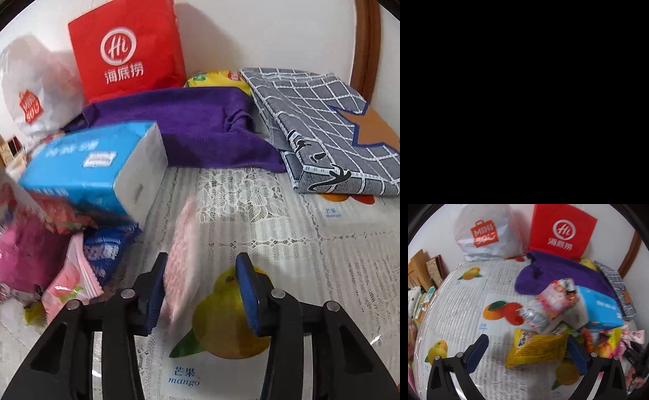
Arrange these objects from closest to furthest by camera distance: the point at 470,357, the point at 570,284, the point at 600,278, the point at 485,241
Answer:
the point at 470,357 → the point at 570,284 → the point at 485,241 → the point at 600,278

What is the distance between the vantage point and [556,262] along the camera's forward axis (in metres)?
0.32

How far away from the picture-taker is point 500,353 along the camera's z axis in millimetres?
131

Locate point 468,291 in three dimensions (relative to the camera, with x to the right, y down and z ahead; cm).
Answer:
(-14.3, -4.1, 19.2)

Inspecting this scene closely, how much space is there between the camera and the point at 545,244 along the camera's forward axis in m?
0.28

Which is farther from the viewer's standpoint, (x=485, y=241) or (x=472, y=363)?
(x=485, y=241)

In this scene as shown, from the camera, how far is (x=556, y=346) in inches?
3.86

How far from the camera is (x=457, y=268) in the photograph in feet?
0.82

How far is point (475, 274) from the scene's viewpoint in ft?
0.76

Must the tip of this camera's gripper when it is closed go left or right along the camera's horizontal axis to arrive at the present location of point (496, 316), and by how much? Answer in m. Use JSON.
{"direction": "left", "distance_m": 0.056}

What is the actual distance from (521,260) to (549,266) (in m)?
0.10

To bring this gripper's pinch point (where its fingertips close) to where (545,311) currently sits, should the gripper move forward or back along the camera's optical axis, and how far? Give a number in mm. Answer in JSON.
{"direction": "forward", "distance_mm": 29}

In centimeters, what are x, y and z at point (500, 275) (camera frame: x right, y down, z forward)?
(-7.3, -9.2, 23.9)

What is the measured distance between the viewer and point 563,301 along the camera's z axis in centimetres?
14.8

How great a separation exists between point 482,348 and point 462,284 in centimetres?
20.3

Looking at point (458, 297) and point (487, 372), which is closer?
point (487, 372)

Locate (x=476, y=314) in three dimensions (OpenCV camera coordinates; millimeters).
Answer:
(-98, 11, 163)

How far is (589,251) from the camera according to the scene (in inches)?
13.90

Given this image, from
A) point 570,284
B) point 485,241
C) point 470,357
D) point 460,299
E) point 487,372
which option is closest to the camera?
point 470,357

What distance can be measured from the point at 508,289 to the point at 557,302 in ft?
0.39

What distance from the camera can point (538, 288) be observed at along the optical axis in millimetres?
192

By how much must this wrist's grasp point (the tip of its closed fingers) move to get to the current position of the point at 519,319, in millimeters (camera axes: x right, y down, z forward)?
(-13, -14, 40)

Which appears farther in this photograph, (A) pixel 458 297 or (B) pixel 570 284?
(A) pixel 458 297

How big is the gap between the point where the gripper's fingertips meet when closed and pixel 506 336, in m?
0.04

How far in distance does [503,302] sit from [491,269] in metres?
0.14

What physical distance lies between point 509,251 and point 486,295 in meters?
0.20

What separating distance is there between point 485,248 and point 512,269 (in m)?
0.13
